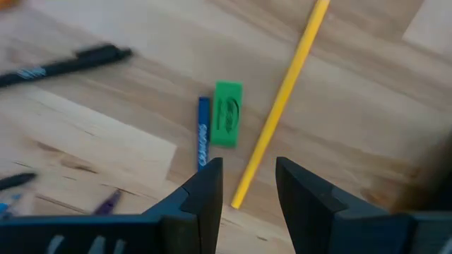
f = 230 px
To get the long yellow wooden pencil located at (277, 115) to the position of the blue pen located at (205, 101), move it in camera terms 5.3cm left, 1.0cm up and 0.5cm back.
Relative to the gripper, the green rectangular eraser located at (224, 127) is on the left.
